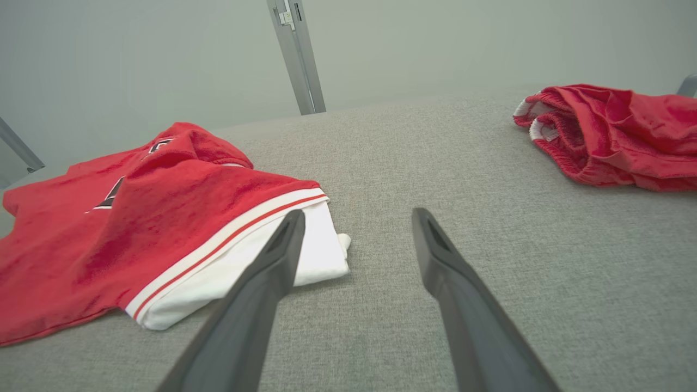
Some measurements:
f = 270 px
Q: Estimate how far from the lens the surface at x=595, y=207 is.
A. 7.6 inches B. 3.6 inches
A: A. 7.6 inches
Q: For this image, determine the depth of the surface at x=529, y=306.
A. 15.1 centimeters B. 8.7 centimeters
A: A. 15.1 centimeters
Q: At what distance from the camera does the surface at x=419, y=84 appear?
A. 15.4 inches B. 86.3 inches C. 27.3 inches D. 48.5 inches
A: C. 27.3 inches
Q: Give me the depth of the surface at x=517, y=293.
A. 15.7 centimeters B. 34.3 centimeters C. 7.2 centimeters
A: A. 15.7 centimeters
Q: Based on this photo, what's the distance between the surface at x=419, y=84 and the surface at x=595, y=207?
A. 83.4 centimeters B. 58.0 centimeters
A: B. 58.0 centimeters
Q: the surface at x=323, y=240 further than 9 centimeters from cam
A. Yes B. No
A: A. Yes
